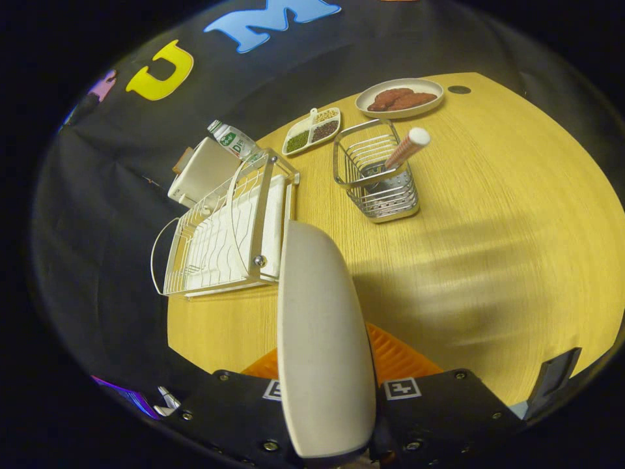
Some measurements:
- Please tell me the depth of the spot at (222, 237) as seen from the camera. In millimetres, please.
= 481
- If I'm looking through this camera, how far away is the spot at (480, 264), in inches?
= 6.7
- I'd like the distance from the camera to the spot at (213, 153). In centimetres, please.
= 53.0
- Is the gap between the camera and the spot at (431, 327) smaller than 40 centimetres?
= yes
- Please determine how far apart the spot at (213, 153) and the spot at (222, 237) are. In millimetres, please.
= 288
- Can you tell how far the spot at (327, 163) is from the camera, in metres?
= 0.392
